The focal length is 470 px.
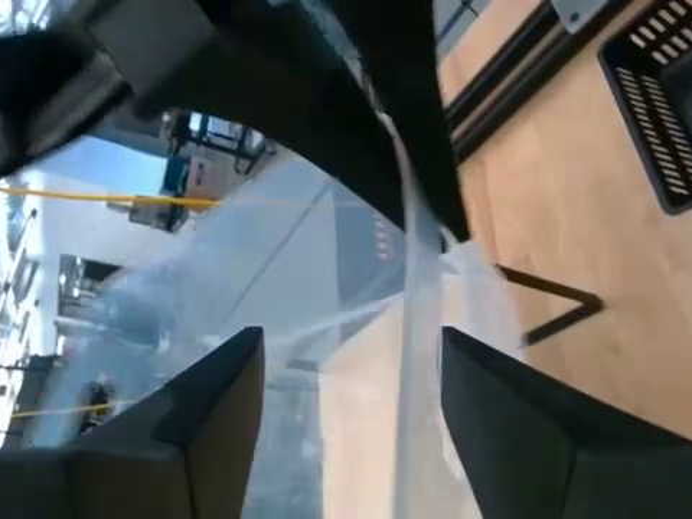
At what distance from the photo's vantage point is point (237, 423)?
75mm

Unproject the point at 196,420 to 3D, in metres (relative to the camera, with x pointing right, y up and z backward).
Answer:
(-0.020, -0.022, -0.061)

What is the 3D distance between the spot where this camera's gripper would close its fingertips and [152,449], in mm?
62

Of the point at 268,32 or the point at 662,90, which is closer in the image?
the point at 268,32

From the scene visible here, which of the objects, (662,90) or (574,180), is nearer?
(662,90)

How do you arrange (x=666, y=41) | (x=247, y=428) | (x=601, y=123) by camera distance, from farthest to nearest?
(x=601, y=123)
(x=666, y=41)
(x=247, y=428)

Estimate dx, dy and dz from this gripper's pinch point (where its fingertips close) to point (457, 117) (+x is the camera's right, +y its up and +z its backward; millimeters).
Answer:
(132, 193, -469)

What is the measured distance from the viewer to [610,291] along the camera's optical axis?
37.4 cm

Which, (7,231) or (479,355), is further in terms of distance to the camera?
(7,231)

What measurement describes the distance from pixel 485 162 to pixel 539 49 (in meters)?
0.12

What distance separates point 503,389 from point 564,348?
0.36 metres

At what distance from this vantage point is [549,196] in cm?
44.8

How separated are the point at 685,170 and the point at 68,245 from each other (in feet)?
11.83

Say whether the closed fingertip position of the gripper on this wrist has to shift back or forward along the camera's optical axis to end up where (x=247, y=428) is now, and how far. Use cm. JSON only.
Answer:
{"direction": "back", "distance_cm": 2.9}

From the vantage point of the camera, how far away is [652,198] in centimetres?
36.1

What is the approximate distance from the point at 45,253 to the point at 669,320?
3630 millimetres

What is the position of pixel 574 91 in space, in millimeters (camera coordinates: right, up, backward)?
(212, 157, -448)

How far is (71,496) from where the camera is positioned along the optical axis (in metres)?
0.03

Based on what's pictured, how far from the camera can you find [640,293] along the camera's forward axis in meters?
0.35

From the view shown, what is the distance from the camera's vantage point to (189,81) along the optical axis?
0.08 m

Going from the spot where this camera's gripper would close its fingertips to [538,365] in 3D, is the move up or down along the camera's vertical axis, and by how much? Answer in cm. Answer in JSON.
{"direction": "down", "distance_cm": 7.3}

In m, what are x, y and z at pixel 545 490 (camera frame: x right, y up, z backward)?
(0.029, -0.033, -0.068)

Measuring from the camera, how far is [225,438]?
6.9 centimetres

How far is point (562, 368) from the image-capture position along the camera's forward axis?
0.40 meters

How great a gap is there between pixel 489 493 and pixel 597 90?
17.22 inches

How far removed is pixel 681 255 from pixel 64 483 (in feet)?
1.29

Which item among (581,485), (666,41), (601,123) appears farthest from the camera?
(601,123)
